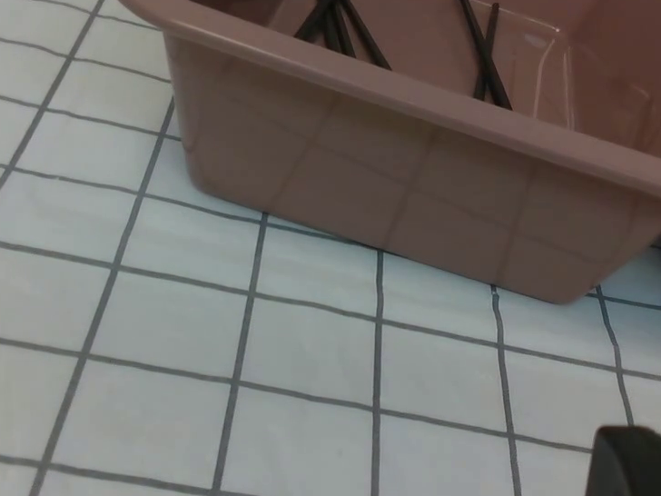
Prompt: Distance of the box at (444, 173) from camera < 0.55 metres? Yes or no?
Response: Yes.

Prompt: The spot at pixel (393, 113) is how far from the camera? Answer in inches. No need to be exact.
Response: 10 inches.

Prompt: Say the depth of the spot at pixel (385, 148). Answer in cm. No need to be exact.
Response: 27 centimetres.

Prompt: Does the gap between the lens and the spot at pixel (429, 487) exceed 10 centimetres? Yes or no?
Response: Yes.

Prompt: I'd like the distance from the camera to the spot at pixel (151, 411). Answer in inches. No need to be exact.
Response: 10 inches.

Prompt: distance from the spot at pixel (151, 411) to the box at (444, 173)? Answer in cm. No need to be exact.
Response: 12 centimetres.

